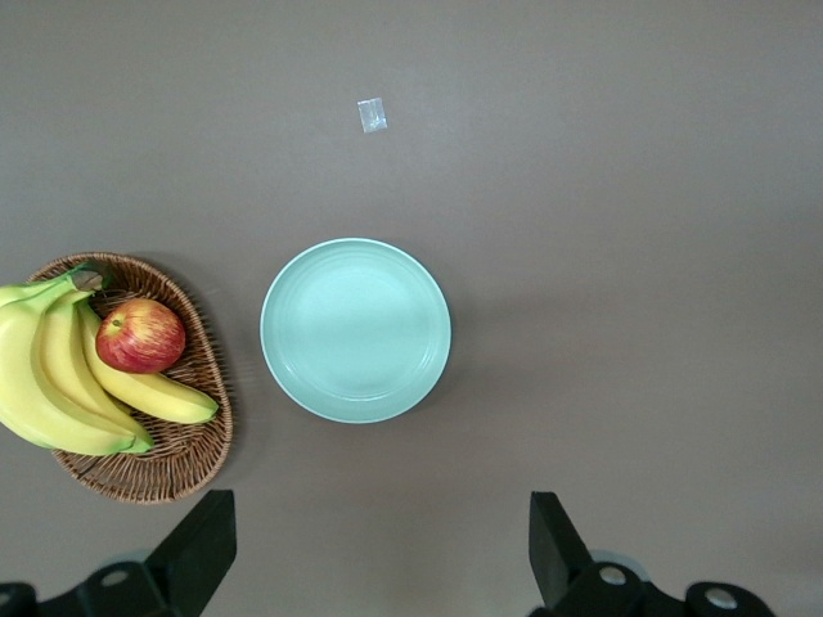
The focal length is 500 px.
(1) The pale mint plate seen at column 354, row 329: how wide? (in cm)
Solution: The physical width of the pale mint plate seen at column 354, row 329 comes out to 19.9 centimeters.
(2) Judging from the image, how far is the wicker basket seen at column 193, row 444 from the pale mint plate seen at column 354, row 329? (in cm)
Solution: From the wicker basket seen at column 193, row 444 to the pale mint plate seen at column 354, row 329 it is 22.4 centimeters.
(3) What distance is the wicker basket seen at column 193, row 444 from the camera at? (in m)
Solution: In camera coordinates, the wicker basket seen at column 193, row 444 has a depth of 0.555 meters.
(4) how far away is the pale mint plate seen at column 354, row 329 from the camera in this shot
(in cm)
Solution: The pale mint plate seen at column 354, row 329 lies at roughly 53.7 centimeters from the camera.
